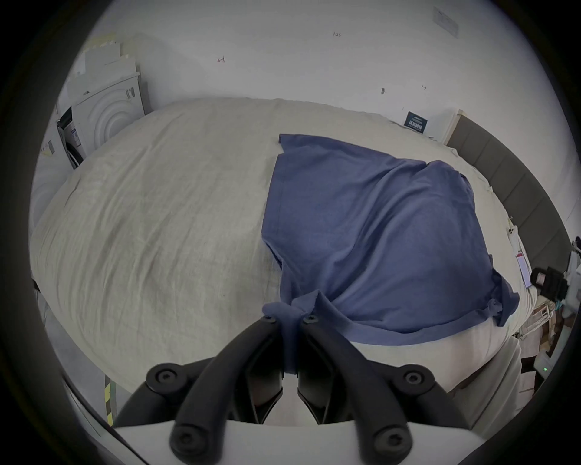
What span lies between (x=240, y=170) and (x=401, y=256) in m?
0.293

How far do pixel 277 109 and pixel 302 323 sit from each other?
727mm

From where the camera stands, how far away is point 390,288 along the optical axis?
18.2 cm

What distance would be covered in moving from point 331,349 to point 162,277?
7.66 inches

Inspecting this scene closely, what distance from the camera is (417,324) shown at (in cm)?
15.3

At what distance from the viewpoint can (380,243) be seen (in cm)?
21.3

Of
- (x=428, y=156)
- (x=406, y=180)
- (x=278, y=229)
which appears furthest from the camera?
(x=428, y=156)

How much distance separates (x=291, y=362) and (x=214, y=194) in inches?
9.50

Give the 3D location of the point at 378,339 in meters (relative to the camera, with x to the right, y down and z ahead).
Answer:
(0.091, 0.111, 0.143)

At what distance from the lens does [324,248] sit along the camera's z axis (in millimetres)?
205

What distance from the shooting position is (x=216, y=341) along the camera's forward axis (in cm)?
13.3

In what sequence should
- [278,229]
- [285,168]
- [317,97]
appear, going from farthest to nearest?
[317,97] > [285,168] > [278,229]

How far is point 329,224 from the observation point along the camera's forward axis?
22.9cm

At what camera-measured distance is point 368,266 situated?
0.628 ft

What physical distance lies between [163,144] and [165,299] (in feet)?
1.395

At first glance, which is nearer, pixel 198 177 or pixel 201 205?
pixel 201 205

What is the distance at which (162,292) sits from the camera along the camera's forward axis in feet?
0.494

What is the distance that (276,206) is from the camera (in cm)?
23.8

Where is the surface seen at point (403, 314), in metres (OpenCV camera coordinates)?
(0.133, 0.097, 0.160)

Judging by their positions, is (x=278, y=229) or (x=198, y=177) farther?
(x=198, y=177)

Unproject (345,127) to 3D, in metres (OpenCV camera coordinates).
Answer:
(0.184, -0.359, 0.495)

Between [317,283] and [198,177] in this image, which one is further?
[198,177]

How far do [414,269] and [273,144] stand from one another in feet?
1.184
